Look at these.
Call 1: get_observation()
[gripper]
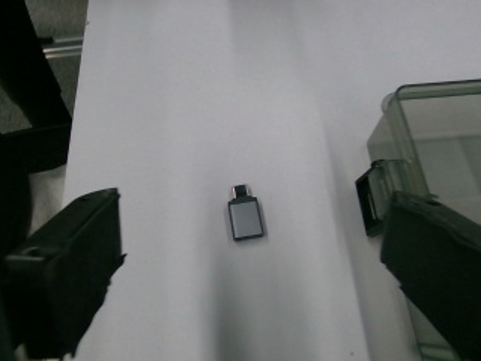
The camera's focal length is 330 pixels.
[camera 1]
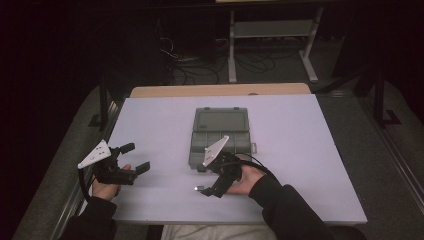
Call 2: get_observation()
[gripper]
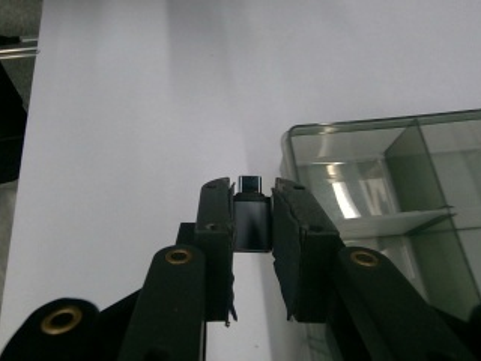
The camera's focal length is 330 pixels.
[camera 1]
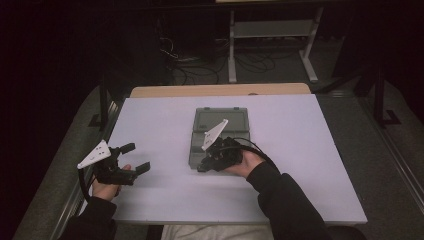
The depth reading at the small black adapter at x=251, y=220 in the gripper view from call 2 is 8.9 cm.
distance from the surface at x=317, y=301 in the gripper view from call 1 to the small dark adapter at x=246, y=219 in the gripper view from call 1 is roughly 4.7 cm
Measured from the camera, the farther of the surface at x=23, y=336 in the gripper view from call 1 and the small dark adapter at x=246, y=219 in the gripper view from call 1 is the small dark adapter at x=246, y=219 in the gripper view from call 1.
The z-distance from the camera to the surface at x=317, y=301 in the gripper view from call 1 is 14.3 cm.
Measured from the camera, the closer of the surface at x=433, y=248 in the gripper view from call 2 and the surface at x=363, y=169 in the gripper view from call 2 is the surface at x=433, y=248 in the gripper view from call 2.
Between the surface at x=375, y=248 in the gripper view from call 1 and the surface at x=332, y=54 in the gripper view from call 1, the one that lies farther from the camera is the surface at x=332, y=54 in the gripper view from call 1.
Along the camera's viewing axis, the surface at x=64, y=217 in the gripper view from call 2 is 18.4 cm out.
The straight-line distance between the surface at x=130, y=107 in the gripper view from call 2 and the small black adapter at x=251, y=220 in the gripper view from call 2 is 15.8 cm.
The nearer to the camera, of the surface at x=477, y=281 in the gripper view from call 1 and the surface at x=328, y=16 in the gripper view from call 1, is the surface at x=477, y=281 in the gripper view from call 1.
